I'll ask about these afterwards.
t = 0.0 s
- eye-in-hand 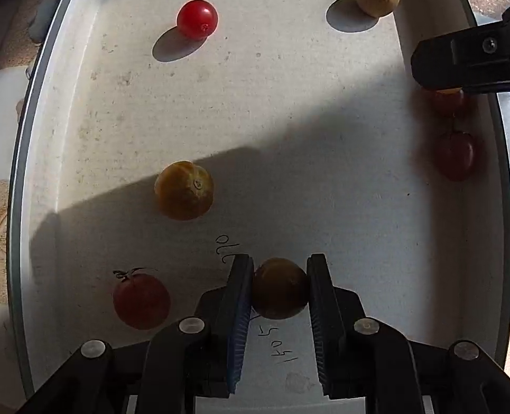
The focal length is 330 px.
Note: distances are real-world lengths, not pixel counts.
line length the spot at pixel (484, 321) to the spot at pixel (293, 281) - 4 inches.
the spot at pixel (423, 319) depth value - 5 inches.
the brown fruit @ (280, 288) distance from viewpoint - 4 inches.
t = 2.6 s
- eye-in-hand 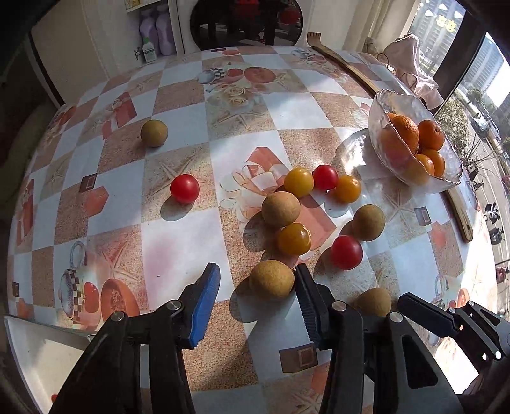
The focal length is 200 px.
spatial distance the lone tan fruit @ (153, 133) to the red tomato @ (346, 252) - 7 inches.
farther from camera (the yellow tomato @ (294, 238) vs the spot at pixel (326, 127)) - The spot at pixel (326, 127).
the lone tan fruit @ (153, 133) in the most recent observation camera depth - 6 inches.
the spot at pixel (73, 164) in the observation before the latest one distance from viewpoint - 5 inches.
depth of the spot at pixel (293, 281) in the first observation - 5 inches.
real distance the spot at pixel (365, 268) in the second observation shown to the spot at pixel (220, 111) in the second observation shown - 8 inches.
